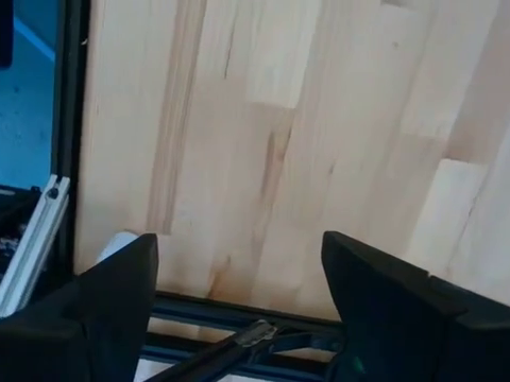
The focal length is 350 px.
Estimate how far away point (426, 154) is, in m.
0.31
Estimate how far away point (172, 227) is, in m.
0.35
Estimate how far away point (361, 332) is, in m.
0.09
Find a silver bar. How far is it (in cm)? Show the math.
Location: (16, 287)
Edge pixels: (18, 247), (45, 260)
Apparent span = √((45 - 18)² + (260 - 247)²) = 30 px
Physical span ≈ 2.7 cm
Distance = focal length × physical span / apparent span = 350 × 2.7 / 30 = 31.5 cm
